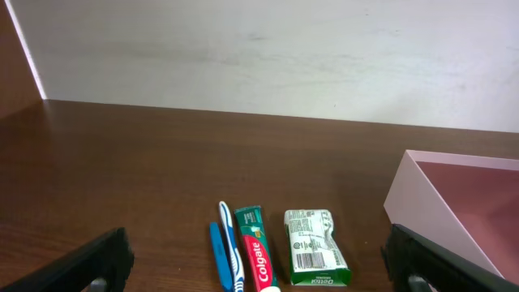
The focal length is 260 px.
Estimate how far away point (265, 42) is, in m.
0.56
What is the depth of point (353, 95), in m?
0.60
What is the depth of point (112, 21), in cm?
55.6
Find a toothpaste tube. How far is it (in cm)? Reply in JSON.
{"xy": [247, 214], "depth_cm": 32.8}
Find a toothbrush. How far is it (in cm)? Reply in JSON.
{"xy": [237, 264], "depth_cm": 26.3}
